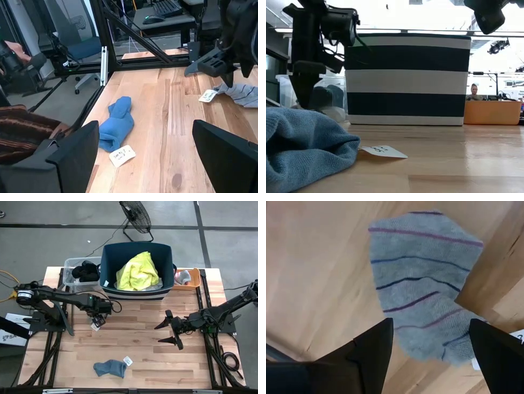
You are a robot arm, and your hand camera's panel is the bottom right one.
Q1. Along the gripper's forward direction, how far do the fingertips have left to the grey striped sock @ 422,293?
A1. 0.028 meters more.

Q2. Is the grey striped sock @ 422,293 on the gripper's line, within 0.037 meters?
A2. Yes.

